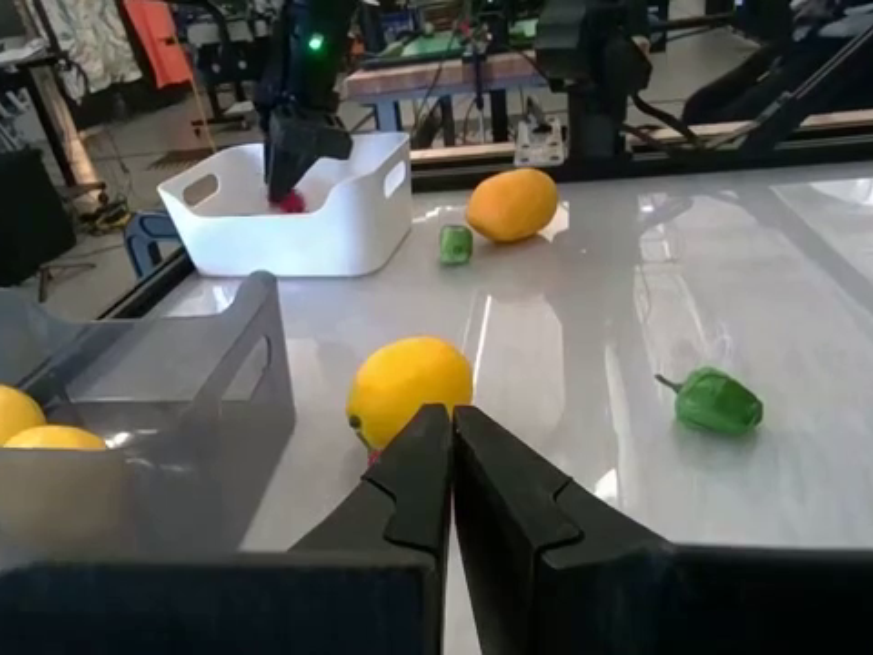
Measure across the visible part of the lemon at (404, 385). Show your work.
True size ≈ 6.3 cm
Edges: (347, 416), (463, 355)
Size in pixels = √((463 - 347)² + (416 - 355)²) = 131 px
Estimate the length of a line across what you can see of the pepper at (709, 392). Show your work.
True size ≈ 2.7 cm
Edges: (703, 428), (714, 368)
Size in pixels = √((714 - 703)² + (428 - 368)²) = 61 px
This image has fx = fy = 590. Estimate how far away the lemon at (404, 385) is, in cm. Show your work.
Distance = focal length · true size / size in pixels = 590 · 6.3 / 131 = 28.4 cm
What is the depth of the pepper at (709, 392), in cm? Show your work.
Distance = focal length · true size / size in pixels = 590 · 2.7 / 61 = 26.1 cm
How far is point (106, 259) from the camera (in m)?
3.126
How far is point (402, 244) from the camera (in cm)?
51.7
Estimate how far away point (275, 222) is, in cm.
45.9
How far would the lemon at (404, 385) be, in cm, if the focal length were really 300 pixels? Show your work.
Distance = focal length · true size / size in pixels = 300 · 6.3 / 131 = 14.4 cm
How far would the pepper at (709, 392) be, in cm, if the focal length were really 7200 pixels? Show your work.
Distance = focal length · true size / size in pixels = 7200 · 2.7 / 61 = 318.7 cm
